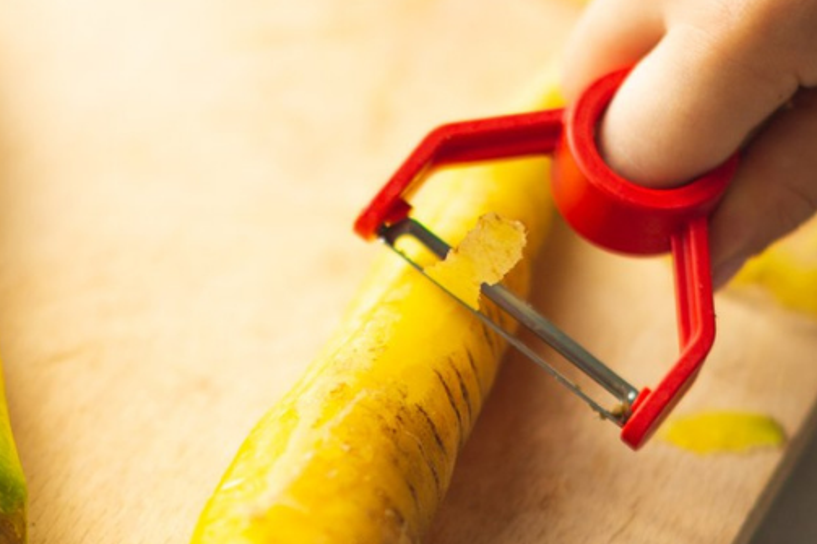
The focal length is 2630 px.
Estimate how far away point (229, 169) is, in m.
0.565
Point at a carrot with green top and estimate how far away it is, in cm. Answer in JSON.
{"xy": [346, 481], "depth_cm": 46.1}
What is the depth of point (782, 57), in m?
0.482
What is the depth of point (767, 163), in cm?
49.7
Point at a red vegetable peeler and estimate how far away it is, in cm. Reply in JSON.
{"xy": [593, 221], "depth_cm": 48.5}
